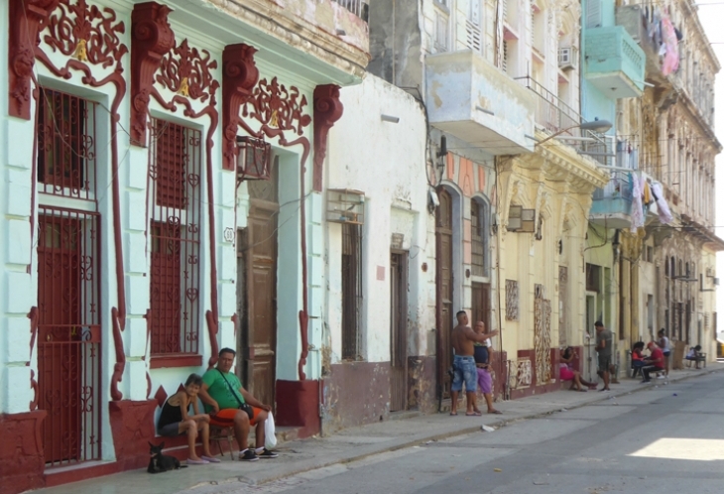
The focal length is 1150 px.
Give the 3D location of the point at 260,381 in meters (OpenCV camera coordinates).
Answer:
(-1.27, 1.68, 14.34)

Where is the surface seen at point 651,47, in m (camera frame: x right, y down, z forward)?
(8.35, -5.77, 33.06)

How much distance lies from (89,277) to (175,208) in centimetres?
164

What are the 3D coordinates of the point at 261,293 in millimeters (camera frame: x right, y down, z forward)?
(-1262, 578, 14359)

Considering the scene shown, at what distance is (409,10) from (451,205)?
148 inches

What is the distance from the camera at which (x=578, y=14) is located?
93.2 feet

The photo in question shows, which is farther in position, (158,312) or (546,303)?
(546,303)

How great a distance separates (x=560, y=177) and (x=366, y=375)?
10853 millimetres

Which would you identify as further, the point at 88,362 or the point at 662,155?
the point at 662,155

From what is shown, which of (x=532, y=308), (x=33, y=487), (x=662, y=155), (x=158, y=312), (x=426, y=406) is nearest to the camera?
(x=33, y=487)

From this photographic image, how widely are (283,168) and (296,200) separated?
0.49 meters

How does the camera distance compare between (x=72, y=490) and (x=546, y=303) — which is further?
(x=546, y=303)

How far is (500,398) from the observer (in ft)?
71.5

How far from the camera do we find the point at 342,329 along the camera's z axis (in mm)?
16125

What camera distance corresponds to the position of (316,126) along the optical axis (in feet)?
49.1

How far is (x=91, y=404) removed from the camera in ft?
35.3

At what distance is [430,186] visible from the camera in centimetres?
1884

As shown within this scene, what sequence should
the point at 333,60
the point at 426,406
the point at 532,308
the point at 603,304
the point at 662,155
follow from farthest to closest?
the point at 662,155 → the point at 603,304 → the point at 532,308 → the point at 426,406 → the point at 333,60

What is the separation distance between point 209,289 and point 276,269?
7.55ft

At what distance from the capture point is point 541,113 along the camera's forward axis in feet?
76.1

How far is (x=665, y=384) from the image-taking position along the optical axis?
30.3 metres

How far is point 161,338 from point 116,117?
240 cm

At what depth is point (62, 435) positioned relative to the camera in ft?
34.3
